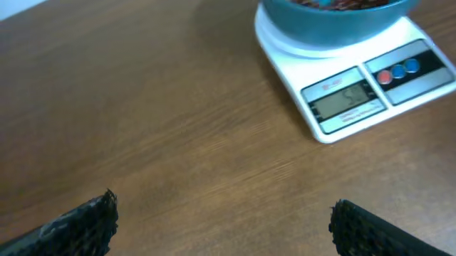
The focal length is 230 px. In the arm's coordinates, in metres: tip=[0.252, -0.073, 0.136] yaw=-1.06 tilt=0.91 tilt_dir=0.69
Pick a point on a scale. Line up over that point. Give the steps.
Scale: at (355, 84)
Going straight down, the gripper lands at: (258, 224)
Offset right in the picture ≈ 0.109 m
Offset up in the picture ≈ 0.136 m
Picture right, in the arm's axes = (cos(yaw), sin(yaw)) = (cos(-1.06), sin(-1.06)) = (0.489, -0.872)
Picture up, in the arm's axes = (-sin(yaw), cos(yaw)) = (0.872, 0.489)
Move = offset right × picture right + offset up × picture up = 0.109 × (0.489, -0.872) + 0.136 × (0.872, 0.489) = (0.172, -0.029) m
New position = tip + move = (0.252, -0.073) + (0.172, -0.029) = (0.424, -0.102) m
Length of the move = √(0.172² + (-0.029)²) = 0.174 m
Lined up to begin with (within 0.02 m)? 0.174 ≥ 0.02, so no
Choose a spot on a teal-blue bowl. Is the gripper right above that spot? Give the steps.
Teal-blue bowl: at (331, 28)
Going straight down, the gripper lands at: (258, 224)
Offset right in the picture ≈ 0.078 m
Offset up in the picture ≈ 0.153 m
Picture right, in the arm's axes = (cos(yaw), sin(yaw)) = (cos(-1.06), sin(-1.06)) = (0.489, -0.872)
Picture up, in the arm's axes = (-sin(yaw), cos(yaw)) = (0.872, 0.489)
Move = offset right × picture right + offset up × picture up = 0.078 × (0.489, -0.872) + 0.153 × (0.872, 0.489) = (0.172, 0.007) m
New position = tip + move = (0.252, -0.073) + (0.172, 0.007) = (0.424, -0.066) m
Length of the move = √(0.172² + 0.007²) = 0.172 m
Lined up (within 0.02 m)? 0.172 ≥ 0.02, so no
